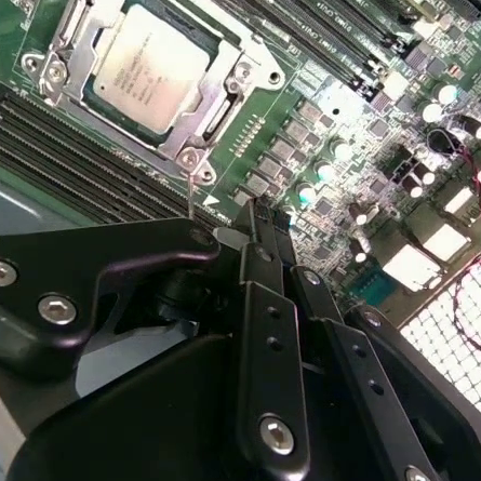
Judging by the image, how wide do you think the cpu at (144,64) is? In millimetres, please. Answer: approximately 40 millimetres
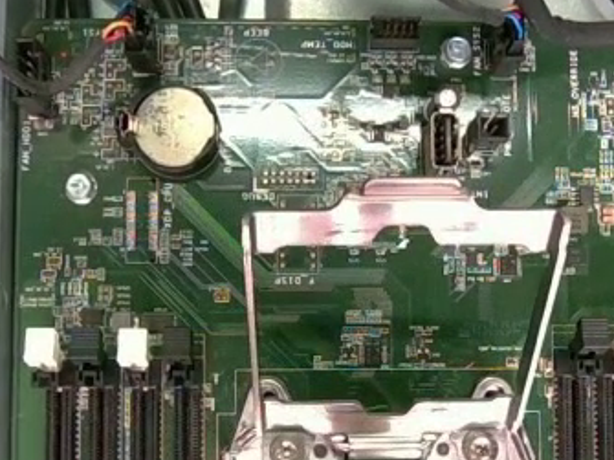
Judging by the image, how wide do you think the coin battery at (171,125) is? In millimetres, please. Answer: approximately 24 millimetres
